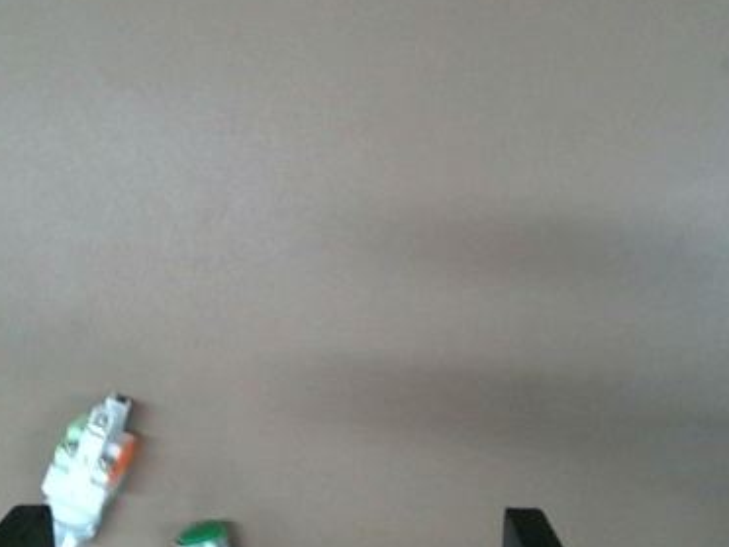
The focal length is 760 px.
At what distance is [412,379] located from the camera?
0.404 metres

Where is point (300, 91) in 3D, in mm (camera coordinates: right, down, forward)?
(-33, -94, 391)

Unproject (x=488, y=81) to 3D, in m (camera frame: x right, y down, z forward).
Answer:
(0.064, -0.099, 0.393)

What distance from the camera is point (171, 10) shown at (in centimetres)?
38.6

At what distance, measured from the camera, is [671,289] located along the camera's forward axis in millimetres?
404

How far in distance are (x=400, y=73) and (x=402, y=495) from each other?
22.2 centimetres

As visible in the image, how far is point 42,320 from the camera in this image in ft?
1.300

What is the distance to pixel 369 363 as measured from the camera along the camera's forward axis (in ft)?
1.321

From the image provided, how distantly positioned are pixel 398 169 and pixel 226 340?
127mm

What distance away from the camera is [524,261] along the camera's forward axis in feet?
1.314

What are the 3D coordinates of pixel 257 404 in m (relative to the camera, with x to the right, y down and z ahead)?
(-0.057, 0.070, 0.403)

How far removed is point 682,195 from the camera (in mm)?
400

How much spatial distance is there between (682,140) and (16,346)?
36.6 cm

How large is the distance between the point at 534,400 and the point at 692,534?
112 millimetres

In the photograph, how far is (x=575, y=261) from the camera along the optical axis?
0.401 m

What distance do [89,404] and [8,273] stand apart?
8.2 centimetres

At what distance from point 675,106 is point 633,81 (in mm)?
25

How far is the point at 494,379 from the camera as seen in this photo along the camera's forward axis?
15.94 inches
